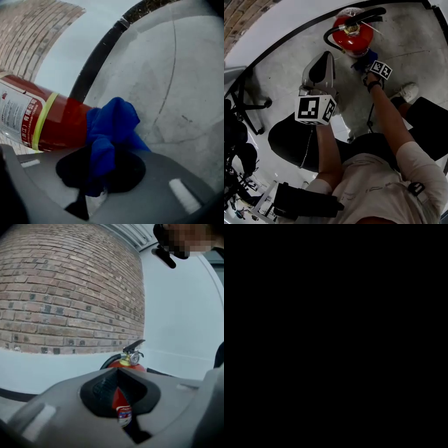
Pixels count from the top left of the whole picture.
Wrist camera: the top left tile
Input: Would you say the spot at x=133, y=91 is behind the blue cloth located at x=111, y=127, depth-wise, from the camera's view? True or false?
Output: True
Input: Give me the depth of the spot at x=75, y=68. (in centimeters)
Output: 28.8 cm
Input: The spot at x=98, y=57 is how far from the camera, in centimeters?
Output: 31.9 cm
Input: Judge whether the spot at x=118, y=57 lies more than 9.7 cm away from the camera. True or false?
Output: True
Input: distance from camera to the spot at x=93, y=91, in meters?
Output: 0.287 m
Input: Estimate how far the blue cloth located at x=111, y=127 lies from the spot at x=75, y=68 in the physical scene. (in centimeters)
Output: 37.8 cm
